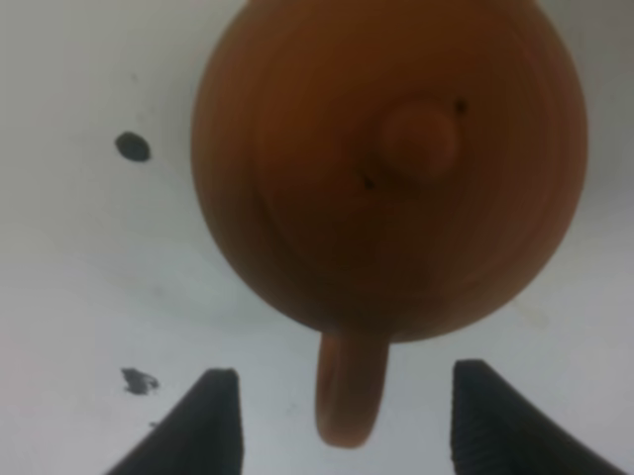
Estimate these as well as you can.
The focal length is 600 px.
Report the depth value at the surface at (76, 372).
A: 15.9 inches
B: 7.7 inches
B: 7.7 inches

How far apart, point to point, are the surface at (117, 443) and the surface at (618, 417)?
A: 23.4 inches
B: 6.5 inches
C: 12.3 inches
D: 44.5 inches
B: 6.5 inches

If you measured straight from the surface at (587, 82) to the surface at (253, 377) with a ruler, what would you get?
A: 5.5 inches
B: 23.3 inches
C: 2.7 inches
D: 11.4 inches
A: 5.5 inches

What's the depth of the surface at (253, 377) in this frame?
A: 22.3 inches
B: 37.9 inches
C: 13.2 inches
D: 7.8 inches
D: 7.8 inches

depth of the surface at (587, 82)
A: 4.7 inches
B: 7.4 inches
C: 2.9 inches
B: 7.4 inches

